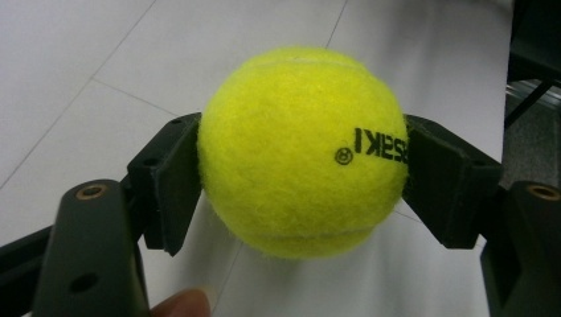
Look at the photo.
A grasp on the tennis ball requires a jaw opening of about 5.5 centimeters.
